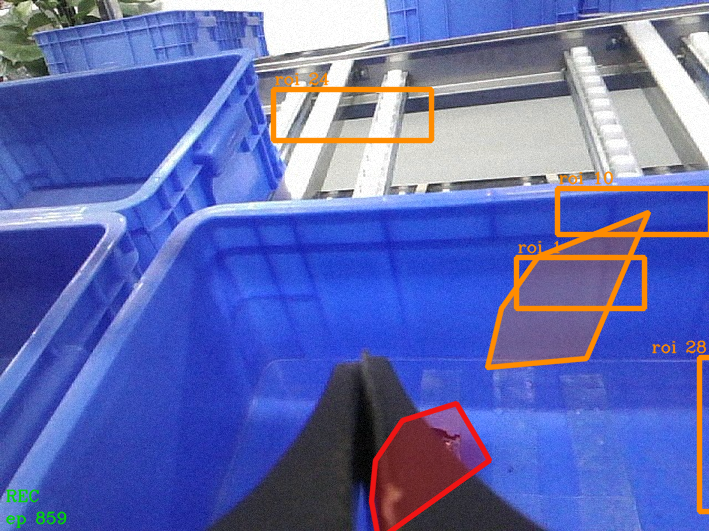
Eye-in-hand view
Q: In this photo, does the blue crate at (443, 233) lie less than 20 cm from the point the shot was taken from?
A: no
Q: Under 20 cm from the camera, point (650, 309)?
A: no
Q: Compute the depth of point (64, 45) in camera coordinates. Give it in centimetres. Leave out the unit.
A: 150.2
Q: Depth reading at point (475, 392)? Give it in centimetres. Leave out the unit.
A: 41.4
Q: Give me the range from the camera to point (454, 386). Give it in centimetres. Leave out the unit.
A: 42.2
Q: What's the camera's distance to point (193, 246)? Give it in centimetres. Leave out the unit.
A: 37.3
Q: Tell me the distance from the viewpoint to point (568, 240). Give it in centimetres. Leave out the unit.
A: 34.4
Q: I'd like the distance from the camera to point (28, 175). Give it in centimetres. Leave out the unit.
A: 78.7
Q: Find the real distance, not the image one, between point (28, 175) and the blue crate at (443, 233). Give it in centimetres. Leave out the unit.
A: 69.1
